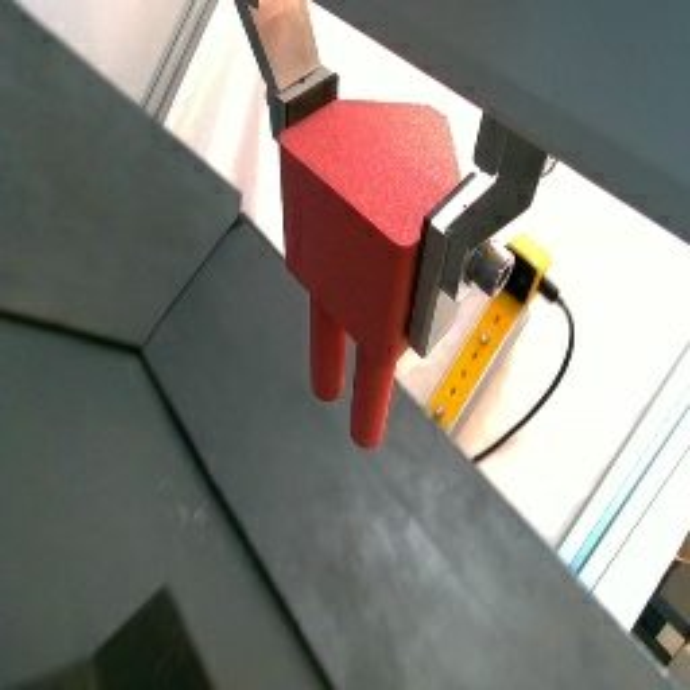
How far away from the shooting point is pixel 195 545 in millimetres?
318

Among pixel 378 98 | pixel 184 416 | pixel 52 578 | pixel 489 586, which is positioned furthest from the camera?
pixel 378 98

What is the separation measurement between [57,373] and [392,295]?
339 mm

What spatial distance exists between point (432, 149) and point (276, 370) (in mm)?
337

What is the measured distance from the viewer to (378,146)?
12.9 centimetres

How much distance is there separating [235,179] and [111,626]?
66.5cm

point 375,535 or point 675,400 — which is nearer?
point 375,535

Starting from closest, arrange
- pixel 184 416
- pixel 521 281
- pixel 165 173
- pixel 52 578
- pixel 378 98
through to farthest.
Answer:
pixel 52 578 → pixel 184 416 → pixel 521 281 → pixel 165 173 → pixel 378 98

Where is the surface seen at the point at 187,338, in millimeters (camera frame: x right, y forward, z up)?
(-165, 466, 8)

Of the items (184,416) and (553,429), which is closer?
(184,416)

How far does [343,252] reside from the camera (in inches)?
4.86

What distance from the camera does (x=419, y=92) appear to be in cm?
62.0

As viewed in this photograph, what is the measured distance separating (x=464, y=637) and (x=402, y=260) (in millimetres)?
292

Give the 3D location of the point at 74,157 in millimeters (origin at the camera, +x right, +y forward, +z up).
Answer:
(-252, 400, 137)

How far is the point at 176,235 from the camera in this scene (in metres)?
0.504

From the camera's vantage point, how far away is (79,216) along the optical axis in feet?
1.318

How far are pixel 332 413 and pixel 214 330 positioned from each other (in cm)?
15.6

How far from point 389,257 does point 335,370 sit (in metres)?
0.079

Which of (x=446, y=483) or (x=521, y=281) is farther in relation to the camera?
(x=521, y=281)

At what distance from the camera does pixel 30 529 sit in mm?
239

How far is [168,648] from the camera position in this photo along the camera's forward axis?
0.681 ft

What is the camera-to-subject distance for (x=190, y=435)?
0.403 m

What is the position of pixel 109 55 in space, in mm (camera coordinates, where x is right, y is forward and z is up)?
(-447, 820, 431)
